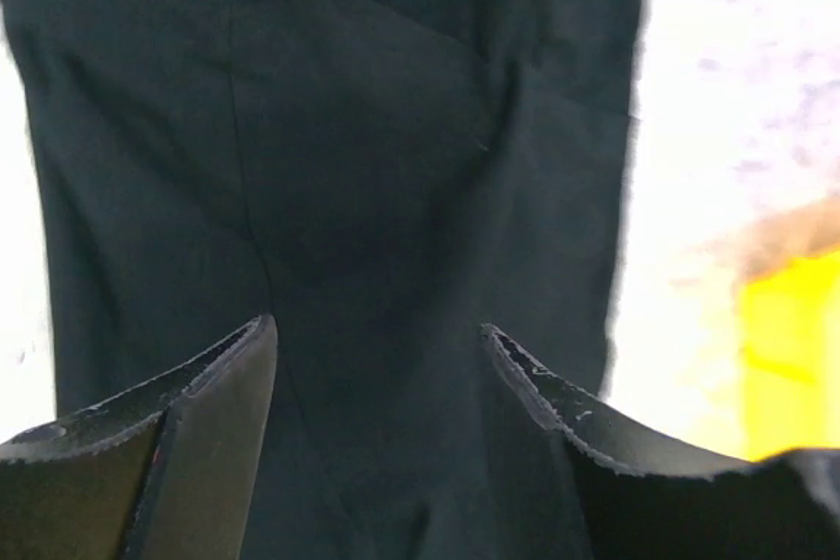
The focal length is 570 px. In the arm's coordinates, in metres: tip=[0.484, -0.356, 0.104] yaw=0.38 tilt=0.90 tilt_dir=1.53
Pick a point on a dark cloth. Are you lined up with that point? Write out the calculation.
Dark cloth: at (322, 120)
Where the gripper would land if it went straight down: (285, 296)
Error right in the image ≈ 0.015 m
Error up in the image ≈ 0.067 m
Image right, in the arm's axes = (cos(yaw), sin(yaw)) = (cos(0.38), sin(0.38)) = (0.929, 0.371)
Image up, in the arm's axes = (-sin(yaw), cos(yaw)) = (-0.371, 0.929)
Move = error right × image right + error up × image up = 0.015 × (0.929, 0.371) + 0.067 × (-0.371, 0.929) = (-0.011, 0.068) m
New position = tip + move = (0.484, -0.356) + (-0.011, 0.068) = (0.473, -0.288) m
Distance to move = √((-0.011)² + 0.068²) = 0.069 m
Lined up (within 0.02 m)? 0.069 ≥ 0.02, so no
